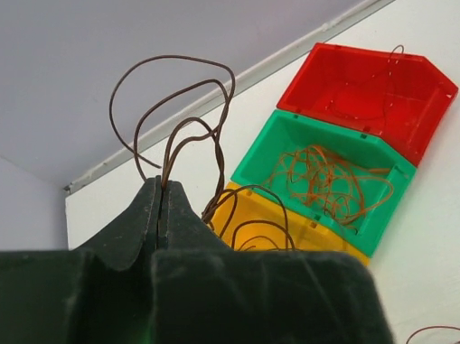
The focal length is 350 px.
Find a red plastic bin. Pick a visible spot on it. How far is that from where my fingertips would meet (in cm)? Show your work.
Where the fingertips would meet: at (165, 186), depth ~ 14.9 cm
Red plastic bin: at (394, 97), depth ~ 48.2 cm
Forward = object depth - fingertip depth = 48.2 - 14.9 = 33.3 cm
Right of the fingertips ~ 30.2 cm
Down from the fingertips ~ -8.6 cm
Distance = sqrt(forward**2 + right**2 + down**2) = sqrt(33.3**2 + 30.2**2 + (-8.6)**2) = 45.8 cm
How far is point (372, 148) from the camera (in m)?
0.405
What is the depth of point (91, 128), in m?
0.672
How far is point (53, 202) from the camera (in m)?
0.728
